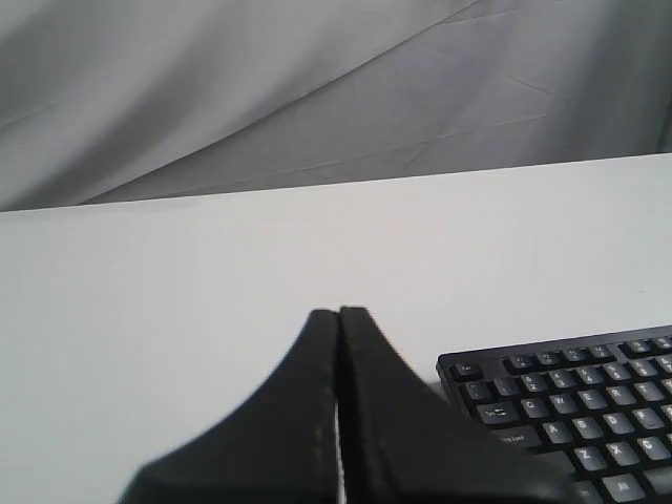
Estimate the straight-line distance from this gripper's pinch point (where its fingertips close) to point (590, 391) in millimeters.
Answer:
262

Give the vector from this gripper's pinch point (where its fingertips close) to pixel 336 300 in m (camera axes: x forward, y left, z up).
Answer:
(0.327, 0.000, -0.031)

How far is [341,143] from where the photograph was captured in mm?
1014

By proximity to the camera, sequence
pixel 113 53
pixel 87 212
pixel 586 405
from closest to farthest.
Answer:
1. pixel 586 405
2. pixel 87 212
3. pixel 113 53

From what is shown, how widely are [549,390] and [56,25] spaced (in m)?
0.830

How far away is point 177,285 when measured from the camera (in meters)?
0.478

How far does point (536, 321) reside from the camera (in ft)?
1.353

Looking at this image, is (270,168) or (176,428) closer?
(176,428)

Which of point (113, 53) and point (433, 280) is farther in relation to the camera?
point (113, 53)

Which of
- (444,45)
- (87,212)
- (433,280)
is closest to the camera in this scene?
(433,280)

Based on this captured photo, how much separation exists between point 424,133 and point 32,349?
0.807 meters

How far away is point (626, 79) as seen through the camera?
101.3 centimetres

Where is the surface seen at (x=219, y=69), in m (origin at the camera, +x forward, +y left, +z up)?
(0.892, 0.196, 0.273)

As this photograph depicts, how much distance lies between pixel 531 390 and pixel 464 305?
0.395 ft

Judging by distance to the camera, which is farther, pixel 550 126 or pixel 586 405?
pixel 550 126

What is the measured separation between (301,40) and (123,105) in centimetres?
32.3

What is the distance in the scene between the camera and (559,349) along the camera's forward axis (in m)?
0.347

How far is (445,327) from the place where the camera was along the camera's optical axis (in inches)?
16.20

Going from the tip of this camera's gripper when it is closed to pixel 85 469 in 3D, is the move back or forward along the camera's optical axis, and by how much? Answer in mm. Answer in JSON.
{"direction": "forward", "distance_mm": 199}

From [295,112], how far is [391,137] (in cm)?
19.9

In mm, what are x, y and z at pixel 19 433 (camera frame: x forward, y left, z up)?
(344, 207, -135)

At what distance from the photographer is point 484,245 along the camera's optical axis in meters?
0.508

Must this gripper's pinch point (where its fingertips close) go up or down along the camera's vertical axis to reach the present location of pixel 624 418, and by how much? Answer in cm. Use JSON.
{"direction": "down", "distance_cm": 7.9}

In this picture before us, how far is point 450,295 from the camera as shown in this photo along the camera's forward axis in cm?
44.5

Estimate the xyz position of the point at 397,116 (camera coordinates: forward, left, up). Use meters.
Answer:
(1.011, -0.124, 0.220)

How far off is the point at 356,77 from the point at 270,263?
560mm

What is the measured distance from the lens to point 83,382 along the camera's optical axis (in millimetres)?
380
